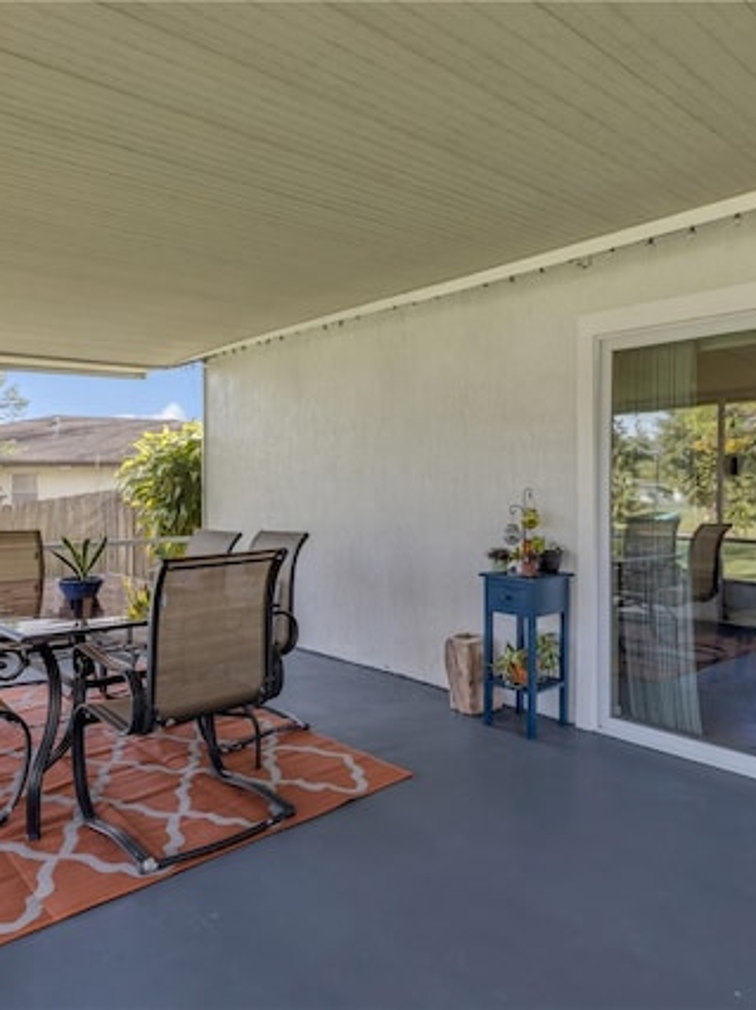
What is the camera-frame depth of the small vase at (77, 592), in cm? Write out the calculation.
Edge pixels: (57, 586), (102, 585)
Real span across the line of sight: about 21.6 cm
Span in pixels = sqrt((102 - 57)^2 + (586 - 585)^2) = 45 px
Focal length: about 730 px
Depth = focal length * real span / span in pixels = 730 * 21.6 / 45 = 350.4 cm
